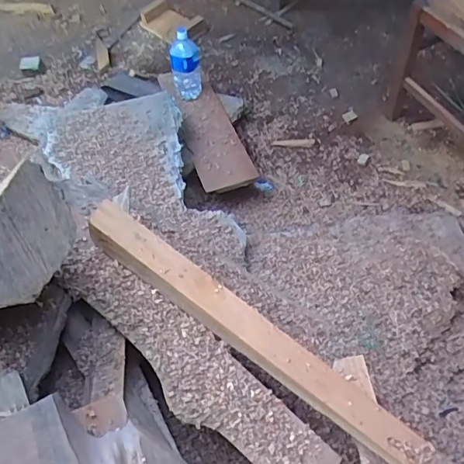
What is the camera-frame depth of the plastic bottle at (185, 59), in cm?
153.5
